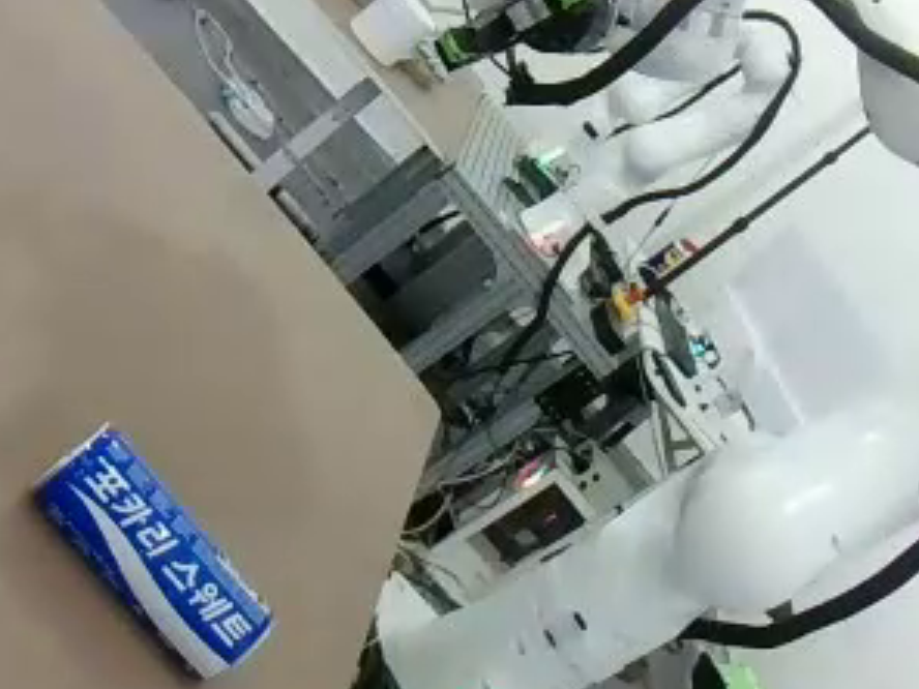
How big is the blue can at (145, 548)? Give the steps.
True span ≈ 12.8 cm
Endpoints: (69, 457), (239, 659)
Apparent span = √((239 − 69)² + (659 − 457)²) = 264 px
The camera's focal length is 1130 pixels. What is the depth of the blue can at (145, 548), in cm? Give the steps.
Distance from the camera = focal length × true span ÷ apparent span = 1130 × 12.8 ÷ 264 = 54.8 cm
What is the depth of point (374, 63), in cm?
232.2
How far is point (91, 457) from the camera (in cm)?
53.2
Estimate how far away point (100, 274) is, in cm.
70.9
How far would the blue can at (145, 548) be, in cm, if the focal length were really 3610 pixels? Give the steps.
Distance from the camera = focal length × true span ÷ apparent span = 3610 × 12.8 ÷ 264 = 175.0 cm
